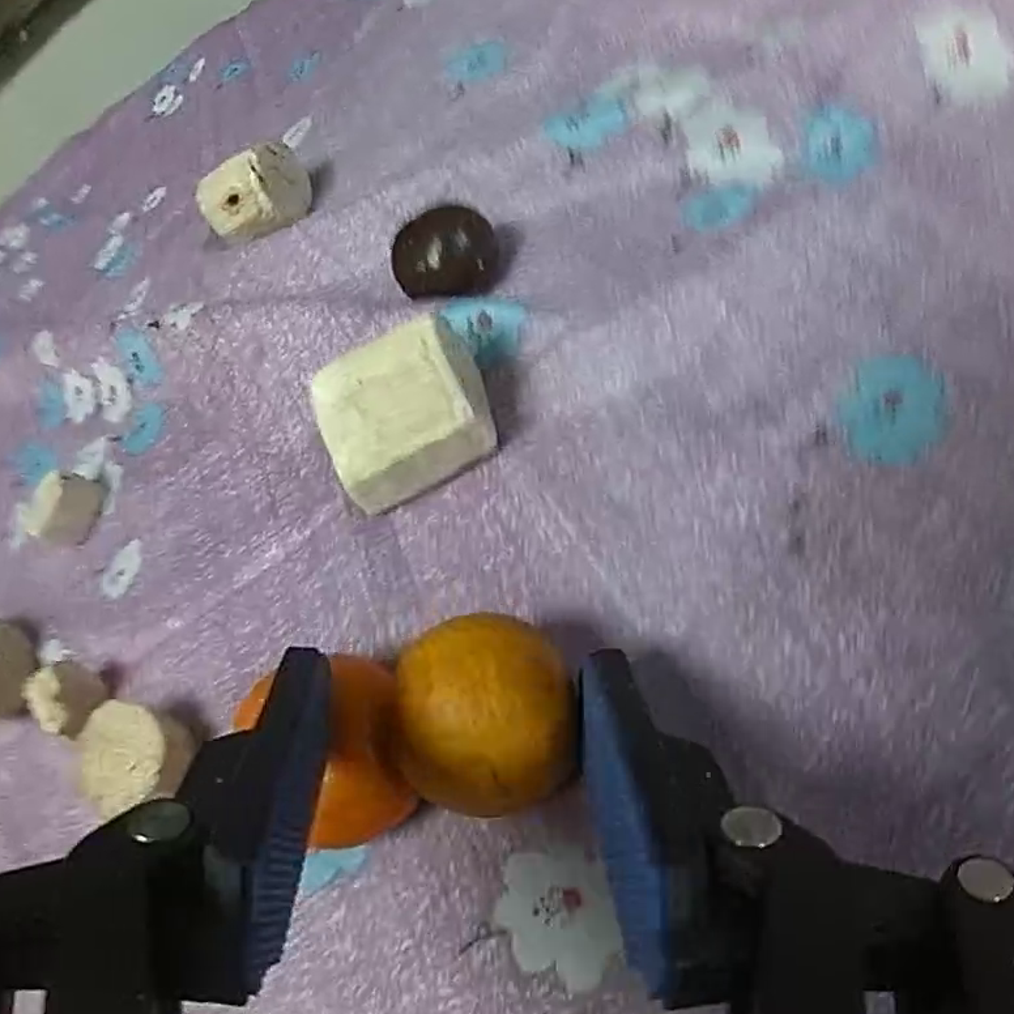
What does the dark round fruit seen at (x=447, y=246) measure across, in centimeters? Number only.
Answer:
2.7
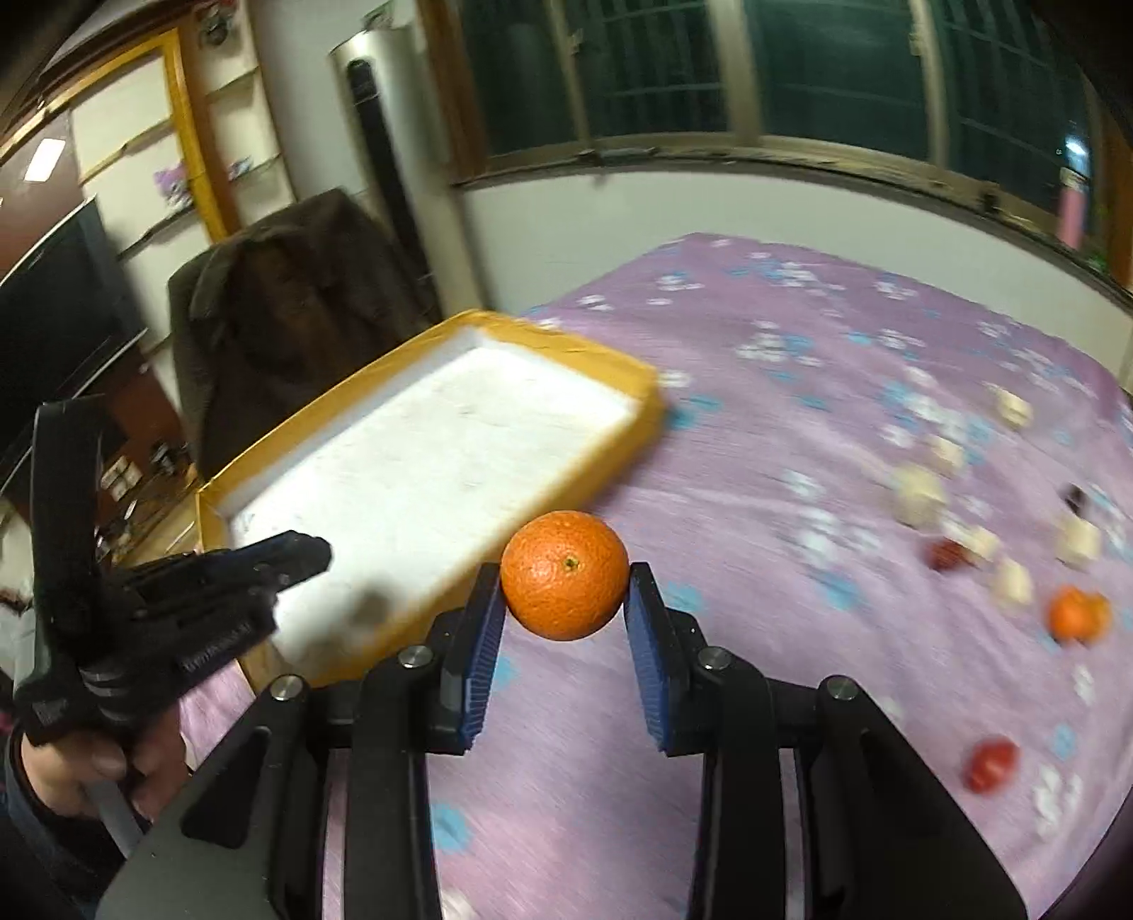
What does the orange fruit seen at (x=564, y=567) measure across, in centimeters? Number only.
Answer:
3.3
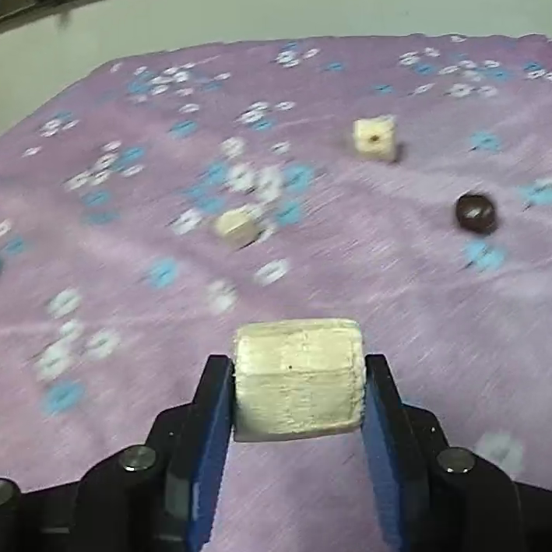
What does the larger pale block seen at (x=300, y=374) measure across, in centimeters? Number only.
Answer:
3.0
